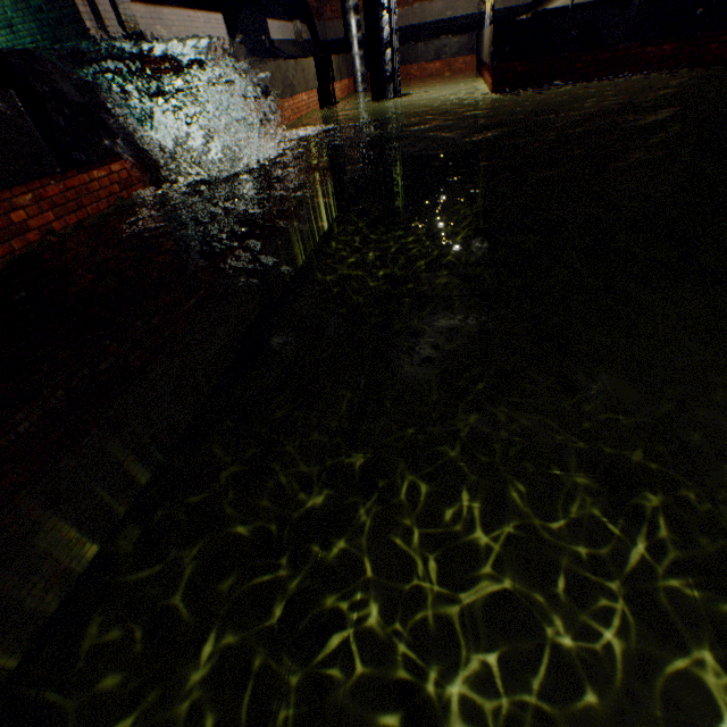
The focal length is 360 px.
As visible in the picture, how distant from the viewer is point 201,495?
5207mm

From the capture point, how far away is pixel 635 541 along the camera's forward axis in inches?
182

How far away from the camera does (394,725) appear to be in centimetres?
367

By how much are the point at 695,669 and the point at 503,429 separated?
3.33 metres

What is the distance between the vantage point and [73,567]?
4.05 m

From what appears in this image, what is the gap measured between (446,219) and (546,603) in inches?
447

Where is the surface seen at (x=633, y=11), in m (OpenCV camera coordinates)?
(5.30, -6.91, 7.14)

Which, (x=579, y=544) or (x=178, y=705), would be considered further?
(x=579, y=544)

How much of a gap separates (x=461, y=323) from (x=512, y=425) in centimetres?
320

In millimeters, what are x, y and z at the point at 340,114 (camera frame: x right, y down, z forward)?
(-822, -8805, 12836)

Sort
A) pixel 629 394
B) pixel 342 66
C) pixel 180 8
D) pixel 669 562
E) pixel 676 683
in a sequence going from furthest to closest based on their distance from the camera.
pixel 342 66 > pixel 180 8 > pixel 629 394 > pixel 669 562 > pixel 676 683

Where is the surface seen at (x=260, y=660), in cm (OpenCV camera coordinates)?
(-113, 325, 398)

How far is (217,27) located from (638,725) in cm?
1529

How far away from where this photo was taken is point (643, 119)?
26.9 ft

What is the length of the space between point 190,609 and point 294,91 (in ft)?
35.4

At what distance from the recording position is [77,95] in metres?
3.86

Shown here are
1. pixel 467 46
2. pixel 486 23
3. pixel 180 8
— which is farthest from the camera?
pixel 467 46

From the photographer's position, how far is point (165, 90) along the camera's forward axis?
19.9 feet

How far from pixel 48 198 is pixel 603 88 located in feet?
34.3

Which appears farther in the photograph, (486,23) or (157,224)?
(486,23)

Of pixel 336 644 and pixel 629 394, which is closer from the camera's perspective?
pixel 336 644

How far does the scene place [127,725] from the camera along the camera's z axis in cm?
351

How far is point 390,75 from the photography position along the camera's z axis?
1018cm
